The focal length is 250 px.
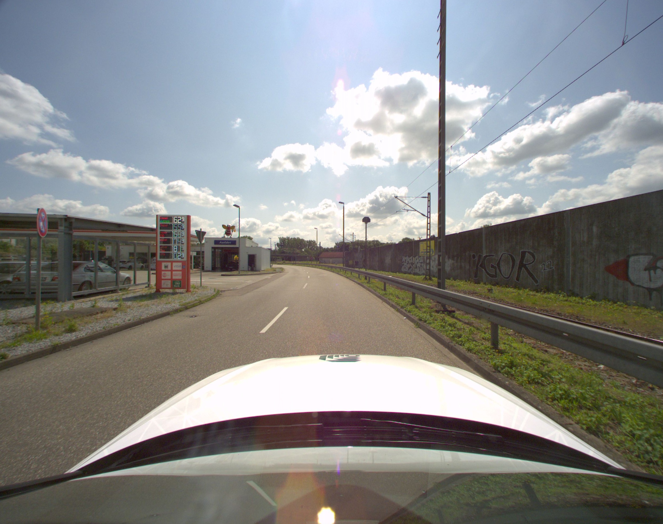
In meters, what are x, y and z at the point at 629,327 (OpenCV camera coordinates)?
(7.56, 1.69, 6.40)

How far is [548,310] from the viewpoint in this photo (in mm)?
8656

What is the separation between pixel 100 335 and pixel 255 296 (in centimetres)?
610

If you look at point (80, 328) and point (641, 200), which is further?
point (641, 200)

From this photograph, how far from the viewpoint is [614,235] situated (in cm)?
976

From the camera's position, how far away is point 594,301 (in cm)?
1027

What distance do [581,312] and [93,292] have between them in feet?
57.7

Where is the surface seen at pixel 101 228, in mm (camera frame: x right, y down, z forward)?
(-9593, -1297, 10165)

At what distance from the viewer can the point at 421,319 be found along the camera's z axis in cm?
590

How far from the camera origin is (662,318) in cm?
740

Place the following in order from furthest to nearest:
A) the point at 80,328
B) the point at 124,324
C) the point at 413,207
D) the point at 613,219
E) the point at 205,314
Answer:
the point at 413,207, the point at 613,219, the point at 205,314, the point at 124,324, the point at 80,328

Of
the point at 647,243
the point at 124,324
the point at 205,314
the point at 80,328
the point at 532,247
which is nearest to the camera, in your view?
the point at 80,328

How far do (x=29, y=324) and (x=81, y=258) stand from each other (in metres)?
81.9

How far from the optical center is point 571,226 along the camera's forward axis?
1141 centimetres

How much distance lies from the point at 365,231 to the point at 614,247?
13.3m

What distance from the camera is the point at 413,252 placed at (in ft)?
96.7

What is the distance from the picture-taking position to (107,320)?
20.7ft

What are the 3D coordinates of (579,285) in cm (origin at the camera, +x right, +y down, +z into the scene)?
(1087, 110, 1109)

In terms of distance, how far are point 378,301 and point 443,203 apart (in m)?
4.10

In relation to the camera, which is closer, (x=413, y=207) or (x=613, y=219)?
(x=613, y=219)

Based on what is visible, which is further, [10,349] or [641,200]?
[641,200]

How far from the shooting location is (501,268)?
15.9 meters

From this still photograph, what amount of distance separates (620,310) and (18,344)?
15.7 m
